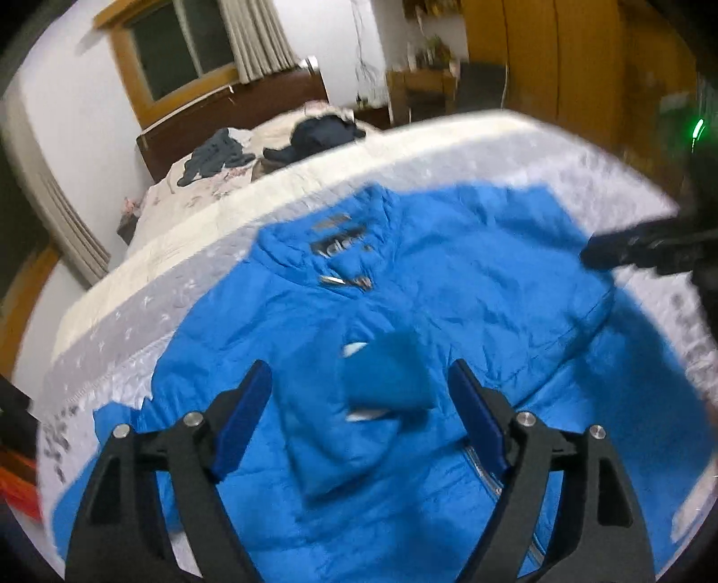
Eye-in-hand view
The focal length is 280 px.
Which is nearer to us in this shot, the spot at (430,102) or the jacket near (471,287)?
the jacket near (471,287)

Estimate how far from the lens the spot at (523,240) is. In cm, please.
~25.0 cm

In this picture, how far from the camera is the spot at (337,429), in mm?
~174 mm

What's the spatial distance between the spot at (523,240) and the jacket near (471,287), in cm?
~9.2 cm

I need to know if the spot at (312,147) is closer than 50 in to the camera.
yes

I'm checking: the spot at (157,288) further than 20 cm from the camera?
yes

